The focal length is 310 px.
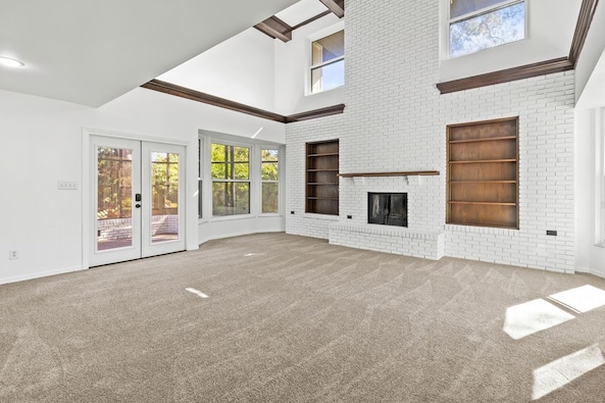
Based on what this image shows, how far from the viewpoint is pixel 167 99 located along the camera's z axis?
5440 millimetres

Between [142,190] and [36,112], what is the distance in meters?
1.65

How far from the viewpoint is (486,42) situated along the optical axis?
4952mm

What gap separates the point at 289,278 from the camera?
397 cm

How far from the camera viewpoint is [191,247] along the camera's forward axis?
5827mm

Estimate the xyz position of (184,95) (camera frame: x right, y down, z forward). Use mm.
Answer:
(-2136, -1918, 5647)

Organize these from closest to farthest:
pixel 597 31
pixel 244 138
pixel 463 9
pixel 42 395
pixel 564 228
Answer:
1. pixel 42 395
2. pixel 597 31
3. pixel 564 228
4. pixel 463 9
5. pixel 244 138

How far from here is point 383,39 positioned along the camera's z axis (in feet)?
19.5

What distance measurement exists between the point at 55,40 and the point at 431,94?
16.7 feet

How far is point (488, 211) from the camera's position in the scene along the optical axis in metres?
4.98

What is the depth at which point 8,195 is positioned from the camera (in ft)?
12.6

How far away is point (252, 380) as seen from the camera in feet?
6.06

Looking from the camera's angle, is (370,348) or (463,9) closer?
(370,348)

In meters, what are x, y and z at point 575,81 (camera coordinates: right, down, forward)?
(3.61, -1.59, 3.99)

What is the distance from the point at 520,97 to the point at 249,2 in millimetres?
4435

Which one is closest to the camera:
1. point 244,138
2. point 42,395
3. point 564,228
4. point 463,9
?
point 42,395

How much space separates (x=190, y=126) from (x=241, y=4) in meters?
4.26

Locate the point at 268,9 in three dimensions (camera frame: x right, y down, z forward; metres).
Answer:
(-0.21, -1.22, 1.97)

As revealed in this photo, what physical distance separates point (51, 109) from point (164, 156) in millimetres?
1642

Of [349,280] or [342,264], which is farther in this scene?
[342,264]

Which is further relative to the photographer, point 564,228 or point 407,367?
point 564,228

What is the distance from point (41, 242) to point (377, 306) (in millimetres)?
4346

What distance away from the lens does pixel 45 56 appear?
8.94 feet
